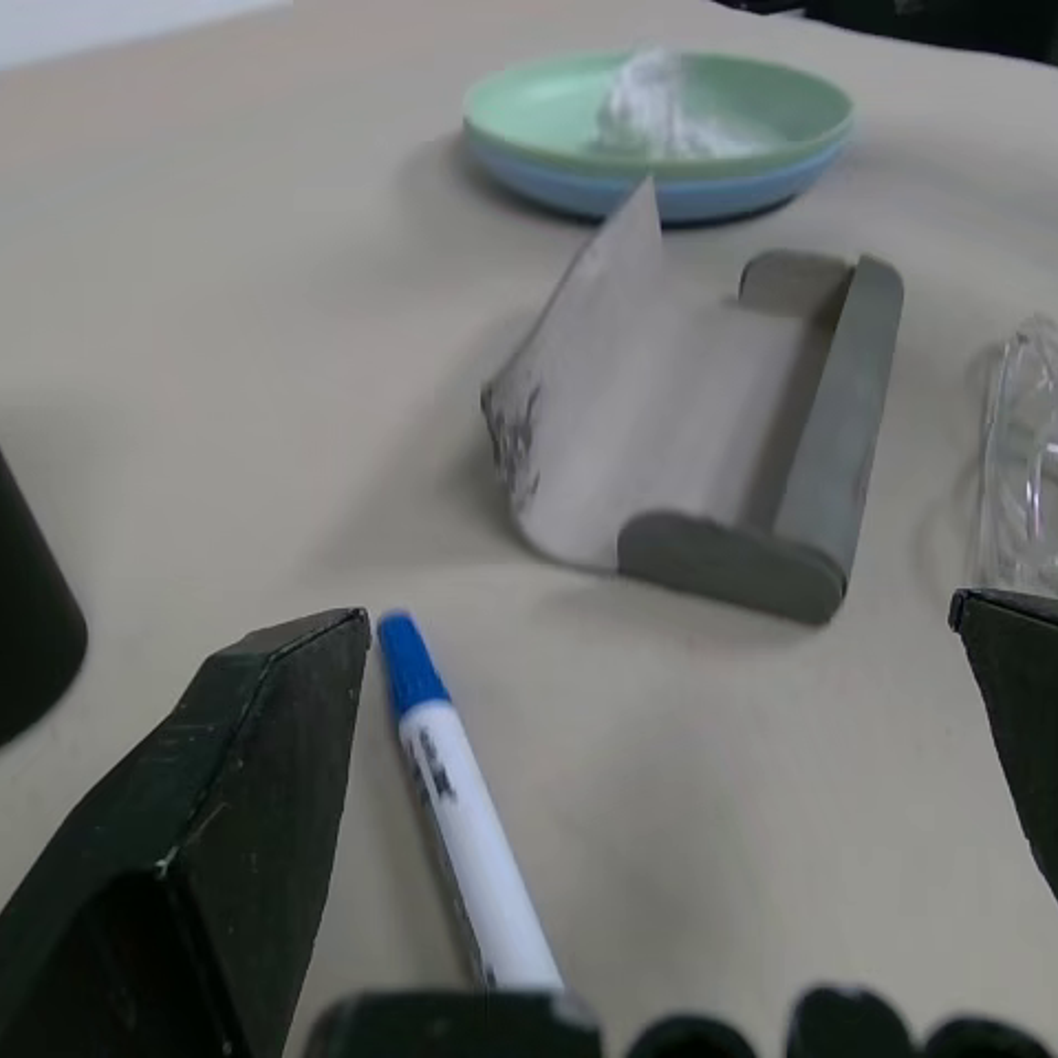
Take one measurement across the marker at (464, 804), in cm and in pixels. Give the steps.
Physical size ≈ 1.0 cm
Edge pixels: (429, 818), (489, 796)
Size in pixels = √((489 - 429)² + (818 - 796)²) = 64 px
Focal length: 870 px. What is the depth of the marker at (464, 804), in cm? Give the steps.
Distance from the camera = focal length × physical size / size in pixels = 870 × 1.0 / 64 = 13.6 cm
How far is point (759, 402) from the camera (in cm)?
24.5
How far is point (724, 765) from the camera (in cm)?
15.9
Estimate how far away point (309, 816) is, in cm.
8.0
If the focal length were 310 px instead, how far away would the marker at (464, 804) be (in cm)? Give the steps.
Distance from the camera = focal length × physical size / size in pixels = 310 × 1.0 / 64 = 4.8 cm
